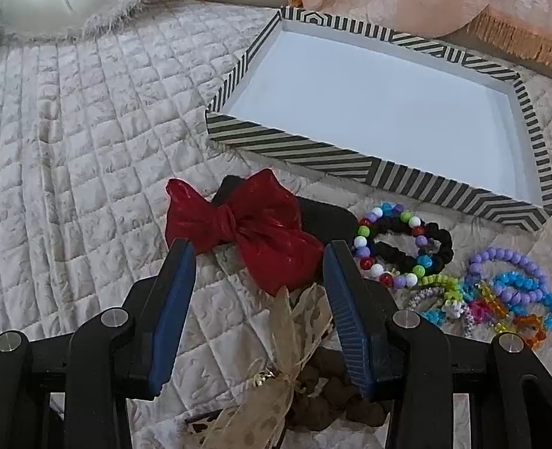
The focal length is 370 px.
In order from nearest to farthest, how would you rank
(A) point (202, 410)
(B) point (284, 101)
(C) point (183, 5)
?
(A) point (202, 410) → (B) point (284, 101) → (C) point (183, 5)

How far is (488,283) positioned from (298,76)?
0.285 m

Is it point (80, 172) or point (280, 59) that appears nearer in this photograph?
point (80, 172)

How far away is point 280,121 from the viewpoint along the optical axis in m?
0.340

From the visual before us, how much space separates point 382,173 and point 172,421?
23.7 cm

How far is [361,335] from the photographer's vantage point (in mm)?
80

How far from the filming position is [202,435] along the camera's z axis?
192mm

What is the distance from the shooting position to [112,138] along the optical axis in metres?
0.323

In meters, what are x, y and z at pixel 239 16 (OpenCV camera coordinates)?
(-0.052, -0.302, 0.472)

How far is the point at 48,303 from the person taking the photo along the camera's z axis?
0.752ft

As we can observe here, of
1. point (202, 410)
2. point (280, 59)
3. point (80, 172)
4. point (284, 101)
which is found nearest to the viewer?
point (202, 410)

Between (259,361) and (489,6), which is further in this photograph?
(489,6)

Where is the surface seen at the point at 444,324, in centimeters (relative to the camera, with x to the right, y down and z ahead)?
(12.1, 7.6, 23.9)

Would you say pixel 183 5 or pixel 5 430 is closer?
pixel 5 430

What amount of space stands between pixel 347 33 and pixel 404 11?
0.107 m

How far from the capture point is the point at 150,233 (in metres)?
0.268

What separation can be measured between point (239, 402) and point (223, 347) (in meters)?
0.038

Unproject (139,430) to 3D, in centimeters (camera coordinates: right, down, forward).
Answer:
(-8.3, 13.6, 19.6)

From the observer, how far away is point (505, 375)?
0.207 ft

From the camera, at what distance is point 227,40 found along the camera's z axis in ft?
1.383

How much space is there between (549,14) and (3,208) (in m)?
0.718

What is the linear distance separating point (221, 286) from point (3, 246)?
7.55 inches

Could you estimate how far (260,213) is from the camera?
219 millimetres
